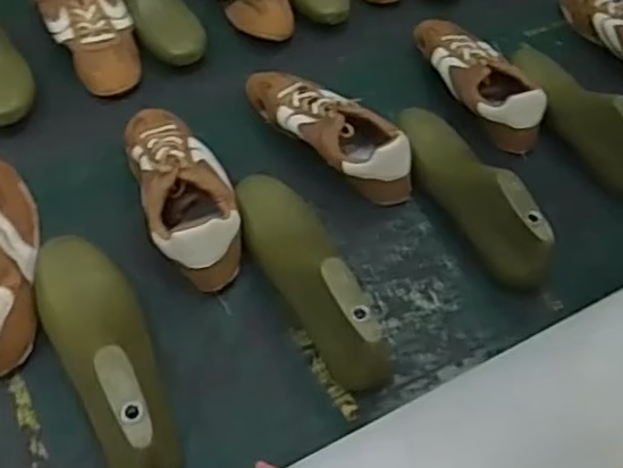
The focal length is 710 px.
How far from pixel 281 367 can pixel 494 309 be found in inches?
9.48

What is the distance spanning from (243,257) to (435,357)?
225 millimetres

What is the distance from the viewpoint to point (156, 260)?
768mm

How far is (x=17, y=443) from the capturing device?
0.643m

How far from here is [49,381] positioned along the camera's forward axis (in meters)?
0.686

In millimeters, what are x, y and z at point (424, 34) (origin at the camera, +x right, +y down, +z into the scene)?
(163, -286, 991)

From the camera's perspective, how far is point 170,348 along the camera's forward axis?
0.716 metres

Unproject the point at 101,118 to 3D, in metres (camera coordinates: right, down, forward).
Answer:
(-0.263, -0.146, 0.889)

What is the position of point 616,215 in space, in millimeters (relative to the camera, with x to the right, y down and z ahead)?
(390, -25, 895)

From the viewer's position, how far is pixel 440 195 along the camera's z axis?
2.694 ft

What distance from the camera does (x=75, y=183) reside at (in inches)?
32.46

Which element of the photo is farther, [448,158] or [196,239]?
[448,158]

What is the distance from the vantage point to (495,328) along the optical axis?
0.756 meters

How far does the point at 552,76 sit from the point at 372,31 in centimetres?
28.0

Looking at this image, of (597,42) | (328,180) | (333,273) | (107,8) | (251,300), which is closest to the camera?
(333,273)

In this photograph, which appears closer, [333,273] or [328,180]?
[333,273]

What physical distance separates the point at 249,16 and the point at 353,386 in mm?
556

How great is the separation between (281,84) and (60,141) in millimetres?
279

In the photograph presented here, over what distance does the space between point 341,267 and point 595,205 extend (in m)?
0.405

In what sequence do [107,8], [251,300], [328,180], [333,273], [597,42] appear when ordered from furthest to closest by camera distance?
1. [597,42]
2. [107,8]
3. [328,180]
4. [251,300]
5. [333,273]

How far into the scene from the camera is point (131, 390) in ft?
1.925

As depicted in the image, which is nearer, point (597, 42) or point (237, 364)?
point (237, 364)

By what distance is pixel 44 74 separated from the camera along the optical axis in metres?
0.927
